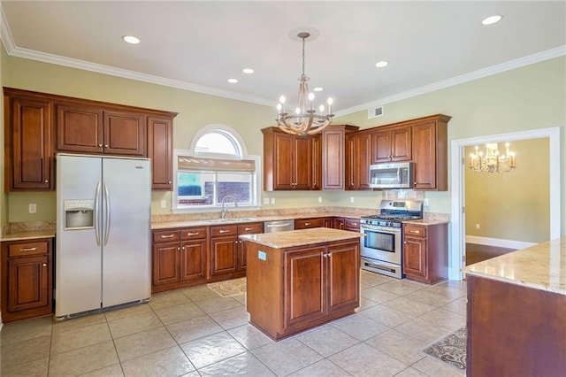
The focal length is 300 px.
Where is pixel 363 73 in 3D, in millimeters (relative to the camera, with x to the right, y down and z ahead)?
(1226, -1736, 4582)

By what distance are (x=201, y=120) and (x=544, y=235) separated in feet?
25.6

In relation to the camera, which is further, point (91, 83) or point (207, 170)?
point (207, 170)

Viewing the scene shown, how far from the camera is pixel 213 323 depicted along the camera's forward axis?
3.31m

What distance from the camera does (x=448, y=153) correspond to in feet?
16.2

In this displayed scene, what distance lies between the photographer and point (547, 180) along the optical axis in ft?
22.0

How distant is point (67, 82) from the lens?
412cm

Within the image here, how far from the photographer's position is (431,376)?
2357 millimetres

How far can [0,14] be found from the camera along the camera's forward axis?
2.98 metres

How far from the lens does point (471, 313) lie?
1.95 m

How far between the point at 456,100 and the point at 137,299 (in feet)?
18.1

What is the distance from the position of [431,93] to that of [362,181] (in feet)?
6.43

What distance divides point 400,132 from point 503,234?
451 cm

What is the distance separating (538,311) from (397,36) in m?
2.98

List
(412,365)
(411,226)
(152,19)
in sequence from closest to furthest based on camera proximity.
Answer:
(412,365) < (152,19) < (411,226)

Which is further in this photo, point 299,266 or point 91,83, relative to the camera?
point 91,83

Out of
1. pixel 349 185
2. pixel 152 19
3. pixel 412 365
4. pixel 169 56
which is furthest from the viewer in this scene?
pixel 349 185

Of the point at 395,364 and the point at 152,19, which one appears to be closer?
the point at 395,364

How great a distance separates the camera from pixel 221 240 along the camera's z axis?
4.76 meters

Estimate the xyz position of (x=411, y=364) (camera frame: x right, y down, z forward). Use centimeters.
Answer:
(108, 147, 253)

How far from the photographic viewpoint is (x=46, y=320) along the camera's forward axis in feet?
11.1

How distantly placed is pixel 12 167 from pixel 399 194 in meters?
5.74

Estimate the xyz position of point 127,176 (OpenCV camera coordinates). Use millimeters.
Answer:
(-1939, -149, 3777)
